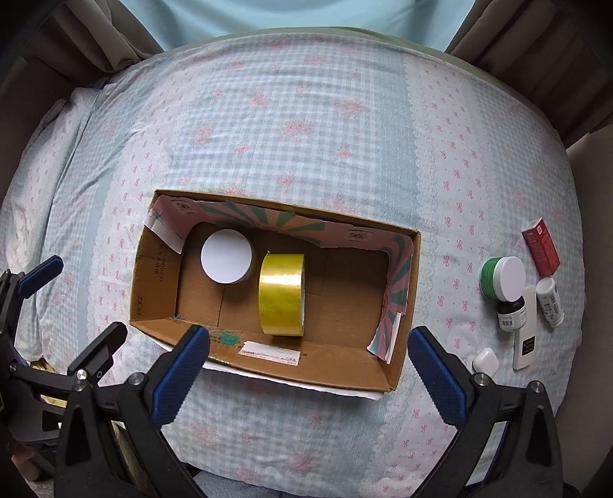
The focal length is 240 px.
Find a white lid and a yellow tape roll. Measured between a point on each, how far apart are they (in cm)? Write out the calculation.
White lid: pixel (226, 256), depth ≈ 28.9 cm
Yellow tape roll: pixel (282, 277), depth ≈ 23.5 cm
Difference across the image ≈ 8.1 cm
Depth difference = 28.9 − 23.5 = 5.4 cm
Distance = √(difference across the image² + depth difference²) = √(8.1² + 5.4²) = 9.7 cm
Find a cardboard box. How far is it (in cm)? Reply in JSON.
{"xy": [173, 294], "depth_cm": 30.7}
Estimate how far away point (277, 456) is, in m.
0.289
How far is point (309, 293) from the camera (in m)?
0.318
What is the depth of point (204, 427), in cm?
29.7
